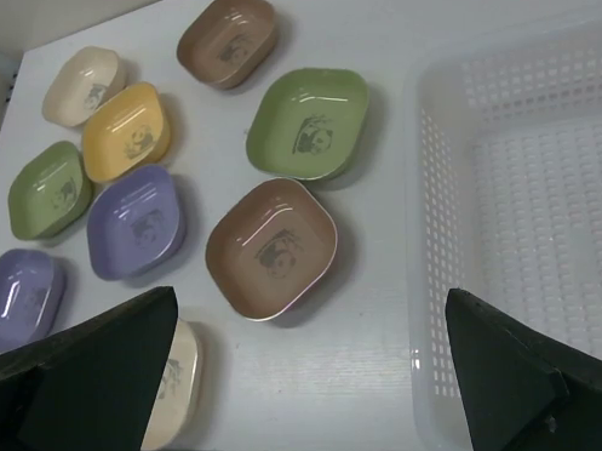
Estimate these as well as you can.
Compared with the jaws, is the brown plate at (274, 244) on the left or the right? Left.
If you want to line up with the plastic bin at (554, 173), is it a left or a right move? Right.
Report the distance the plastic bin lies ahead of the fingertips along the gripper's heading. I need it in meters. About 0.26 m.
